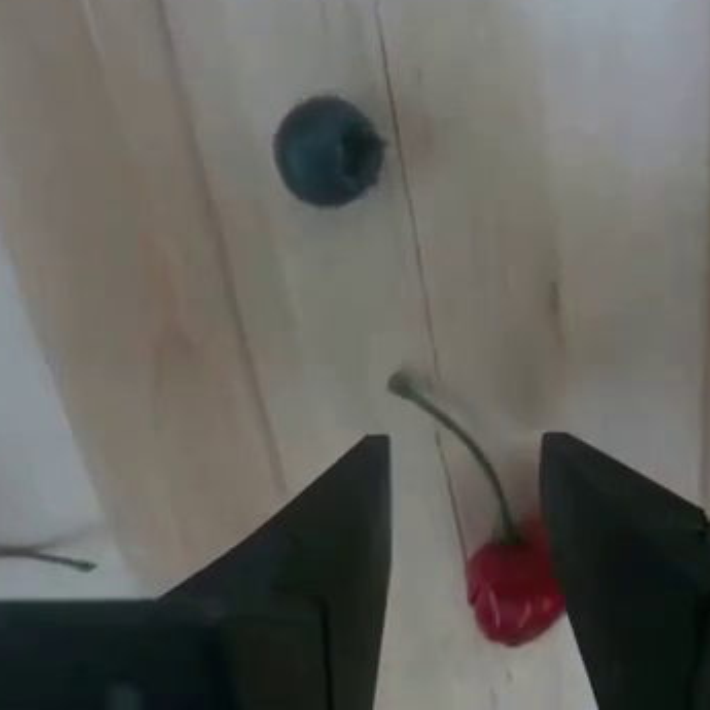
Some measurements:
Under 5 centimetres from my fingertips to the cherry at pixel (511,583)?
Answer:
yes
